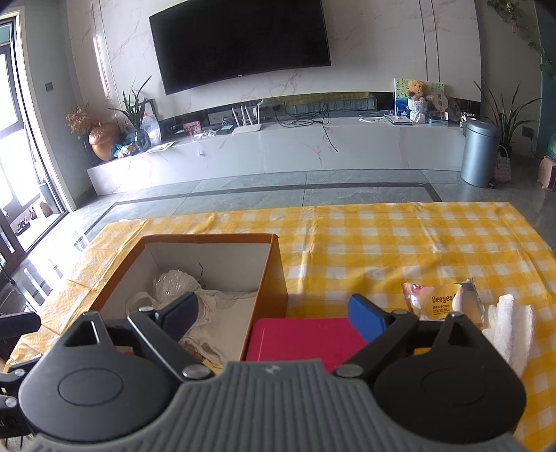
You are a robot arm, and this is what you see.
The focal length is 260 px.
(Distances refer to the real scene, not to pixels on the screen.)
Straight-line distance, the spot at (420, 147) to the spot at (206, 299): 160.0 cm.
Judging by eye, the spot at (456, 59) is 113.6 cm from the camera.
The distance from the camera to the spot at (420, 147) is 139.5 cm.
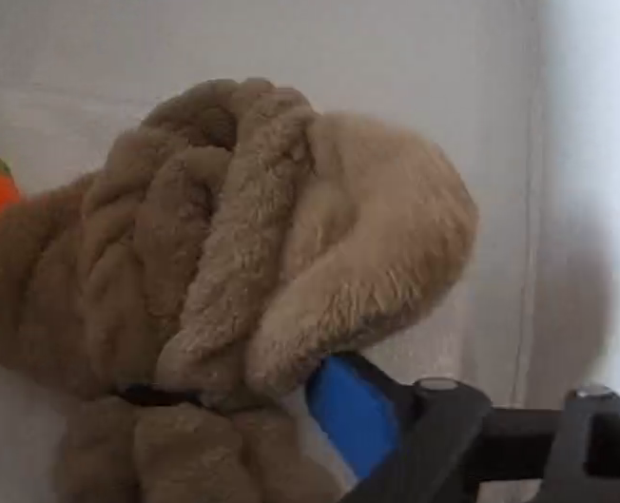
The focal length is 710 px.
Straight-line distance, the spot at (218, 41) to the spot at (316, 24): 3.5 cm.
Judging by eye, the spot at (219, 12) is 24.6 cm from the camera.
The distance from the camera to the spot at (588, 293) is 15.6 cm.
